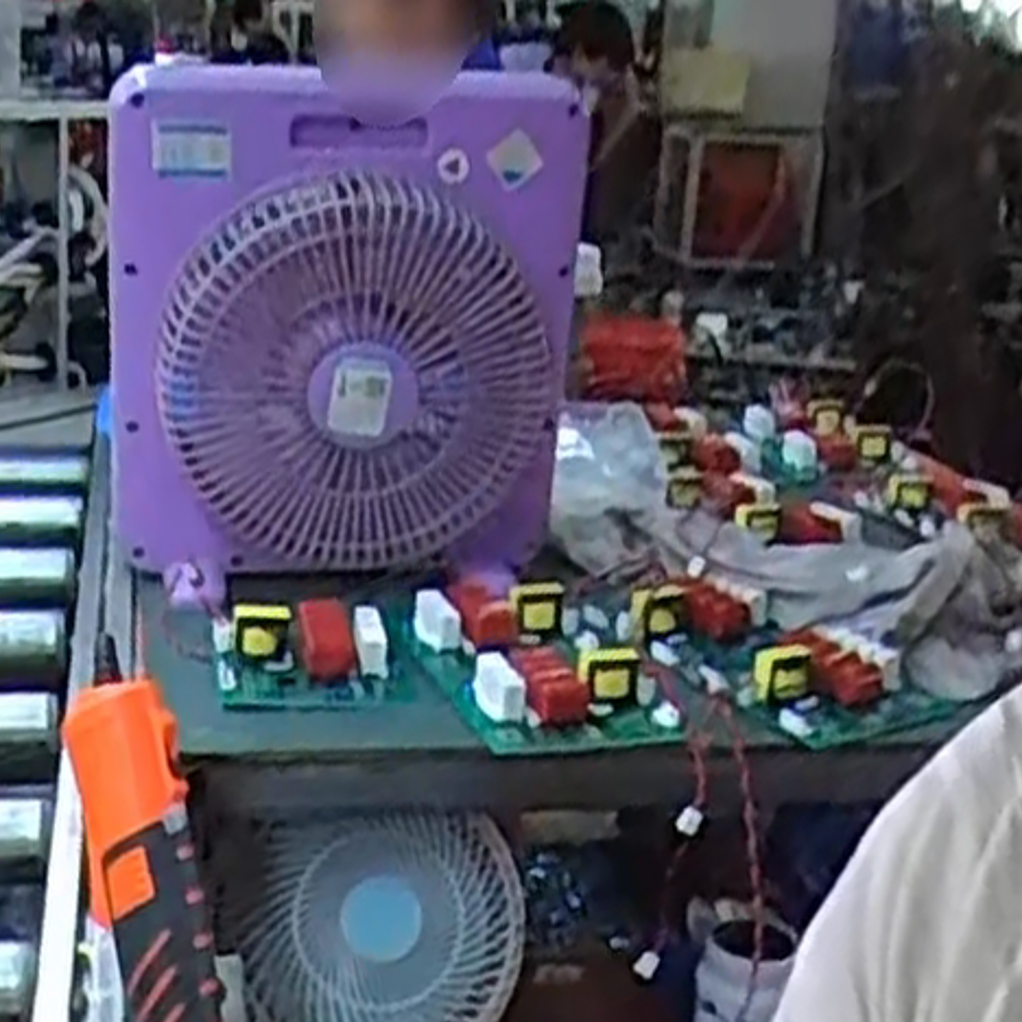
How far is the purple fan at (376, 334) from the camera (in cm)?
111.2
